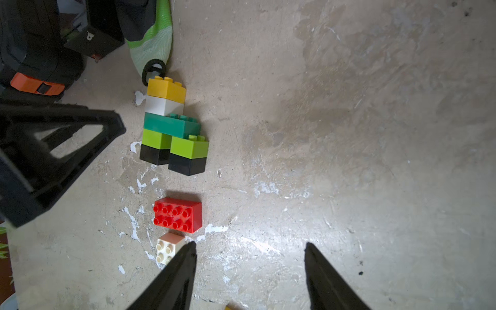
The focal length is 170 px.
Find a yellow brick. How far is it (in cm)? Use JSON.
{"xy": [162, 88], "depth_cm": 20.9}
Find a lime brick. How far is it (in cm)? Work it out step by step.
Position in the image: (192, 147)
Opposite edges: (171, 145), (208, 148)
Apparent span = sqrt((208 - 171)^2 + (148 - 145)^2) = 37 px
Real span ≈ 4.3 cm
Distance from the camera = focal length * real span / apparent span = 170 * 4.3 / 37 = 19.8 cm
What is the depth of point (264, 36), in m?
0.194
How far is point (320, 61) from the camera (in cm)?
17.5
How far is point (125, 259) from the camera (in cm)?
29.6
